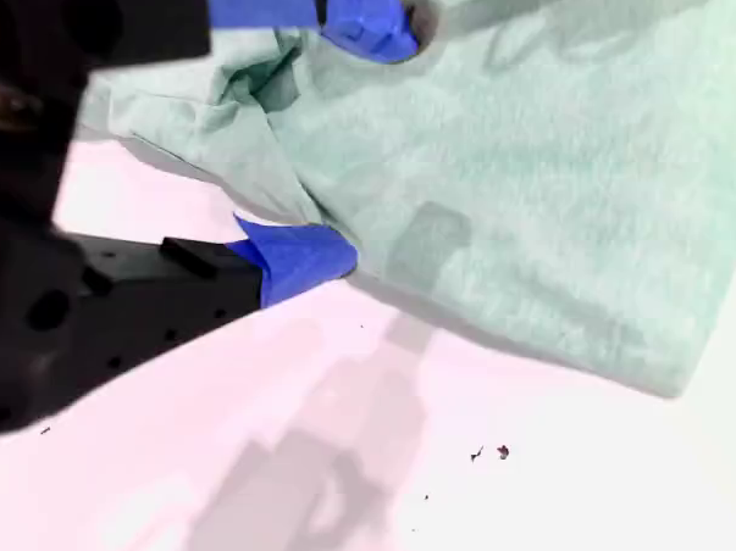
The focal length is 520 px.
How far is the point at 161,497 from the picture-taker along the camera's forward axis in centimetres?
17.4

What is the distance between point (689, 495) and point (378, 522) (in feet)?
0.25

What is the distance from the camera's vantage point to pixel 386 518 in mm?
142

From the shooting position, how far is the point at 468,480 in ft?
0.45

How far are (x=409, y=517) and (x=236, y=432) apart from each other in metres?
0.06

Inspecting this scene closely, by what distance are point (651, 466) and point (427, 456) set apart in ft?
0.18

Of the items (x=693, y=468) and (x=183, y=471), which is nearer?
(x=693, y=468)

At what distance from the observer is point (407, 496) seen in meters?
0.14

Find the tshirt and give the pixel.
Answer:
(527, 170)

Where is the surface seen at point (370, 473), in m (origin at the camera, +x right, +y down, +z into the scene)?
(0.001, 0.060, 0.148)

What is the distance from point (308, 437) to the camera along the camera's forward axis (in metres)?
0.16

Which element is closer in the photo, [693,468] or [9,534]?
[693,468]

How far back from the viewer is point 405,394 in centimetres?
15.1

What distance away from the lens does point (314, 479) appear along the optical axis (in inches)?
6.07

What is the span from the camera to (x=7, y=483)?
0.20 meters

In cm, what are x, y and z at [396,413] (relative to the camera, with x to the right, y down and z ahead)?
(0.8, 4.3, 15.0)
